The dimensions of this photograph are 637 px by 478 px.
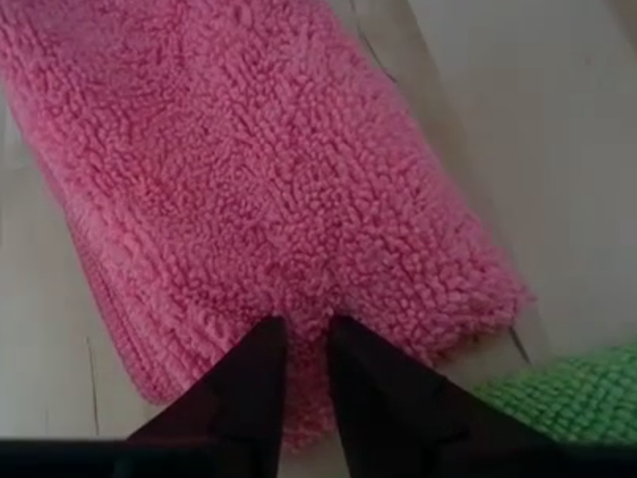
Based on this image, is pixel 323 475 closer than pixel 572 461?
No

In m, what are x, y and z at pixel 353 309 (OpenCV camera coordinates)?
(0.007, 0.015, 0.110)

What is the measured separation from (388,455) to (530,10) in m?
0.118

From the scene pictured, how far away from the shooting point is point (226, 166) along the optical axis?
0.411ft

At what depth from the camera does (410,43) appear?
141 mm

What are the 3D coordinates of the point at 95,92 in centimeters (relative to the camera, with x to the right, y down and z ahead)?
(-6.0, -3.9, 13.3)

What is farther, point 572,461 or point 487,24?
point 487,24

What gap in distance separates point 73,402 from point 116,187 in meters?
0.057

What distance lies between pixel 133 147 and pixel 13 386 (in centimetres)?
7.3

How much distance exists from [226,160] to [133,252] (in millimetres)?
32

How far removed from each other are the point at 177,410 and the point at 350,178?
0.231 ft

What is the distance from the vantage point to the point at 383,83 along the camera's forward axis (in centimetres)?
13.0

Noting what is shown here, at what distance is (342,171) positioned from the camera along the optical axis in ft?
0.391

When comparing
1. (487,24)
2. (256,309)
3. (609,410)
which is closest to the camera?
(609,410)

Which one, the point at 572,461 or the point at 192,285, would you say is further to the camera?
the point at 192,285

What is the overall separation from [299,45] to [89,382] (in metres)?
0.102

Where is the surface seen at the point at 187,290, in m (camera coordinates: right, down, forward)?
(-0.030, 0.012, 0.114)

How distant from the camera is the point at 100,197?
0.403 feet

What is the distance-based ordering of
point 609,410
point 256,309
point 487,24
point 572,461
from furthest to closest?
point 487,24 > point 256,309 > point 609,410 > point 572,461

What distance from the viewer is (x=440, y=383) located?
7.5 centimetres

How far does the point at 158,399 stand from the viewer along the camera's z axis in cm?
11.6

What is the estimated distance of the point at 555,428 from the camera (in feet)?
0.302

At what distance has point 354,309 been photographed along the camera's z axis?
0.360 ft
